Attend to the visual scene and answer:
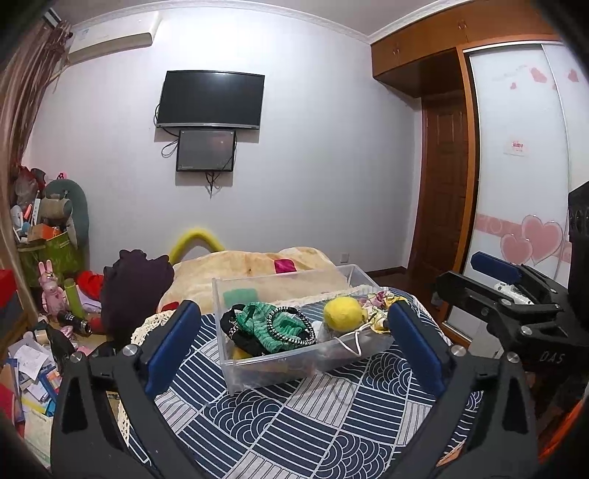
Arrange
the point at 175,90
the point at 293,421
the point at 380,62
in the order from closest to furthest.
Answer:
the point at 293,421 < the point at 175,90 < the point at 380,62

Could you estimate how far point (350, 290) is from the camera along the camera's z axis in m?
0.426

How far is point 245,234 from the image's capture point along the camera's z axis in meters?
1.672

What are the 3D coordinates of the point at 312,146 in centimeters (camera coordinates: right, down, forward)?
(13.7, -72.8, 168.6)

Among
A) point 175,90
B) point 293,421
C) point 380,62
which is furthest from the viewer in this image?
point 380,62

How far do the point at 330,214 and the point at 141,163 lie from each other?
5.051 ft

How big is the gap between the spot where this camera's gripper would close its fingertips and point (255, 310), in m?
0.145

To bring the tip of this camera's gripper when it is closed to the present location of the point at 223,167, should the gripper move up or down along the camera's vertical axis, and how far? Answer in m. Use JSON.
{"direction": "up", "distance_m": 0.517}

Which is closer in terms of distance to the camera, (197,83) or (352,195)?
(197,83)

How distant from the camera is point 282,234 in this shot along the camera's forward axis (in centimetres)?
178.5

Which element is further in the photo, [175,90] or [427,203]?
[427,203]

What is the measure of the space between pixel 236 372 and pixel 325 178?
1745 mm

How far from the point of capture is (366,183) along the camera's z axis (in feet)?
6.447

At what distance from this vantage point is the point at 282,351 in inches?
9.06

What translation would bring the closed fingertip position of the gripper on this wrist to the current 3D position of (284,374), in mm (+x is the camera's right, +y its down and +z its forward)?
(-13, 129, 108)

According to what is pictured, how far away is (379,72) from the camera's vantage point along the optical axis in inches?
63.56

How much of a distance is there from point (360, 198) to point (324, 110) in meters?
0.843

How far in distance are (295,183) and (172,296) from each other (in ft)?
4.280

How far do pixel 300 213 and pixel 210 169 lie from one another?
77.6cm

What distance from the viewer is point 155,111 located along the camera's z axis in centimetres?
117.1

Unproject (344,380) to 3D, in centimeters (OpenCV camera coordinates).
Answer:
(6.6, 18.9, 25.5)

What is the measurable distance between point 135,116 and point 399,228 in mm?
2651

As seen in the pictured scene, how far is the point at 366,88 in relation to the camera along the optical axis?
1724 millimetres

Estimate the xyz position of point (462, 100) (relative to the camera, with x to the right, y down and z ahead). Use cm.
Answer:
(162.7, -133.8, 142.1)

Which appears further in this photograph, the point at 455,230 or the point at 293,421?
the point at 455,230

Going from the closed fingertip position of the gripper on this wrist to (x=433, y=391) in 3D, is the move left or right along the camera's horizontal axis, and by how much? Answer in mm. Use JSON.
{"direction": "right", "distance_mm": 50}

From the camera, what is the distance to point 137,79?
40.37 inches
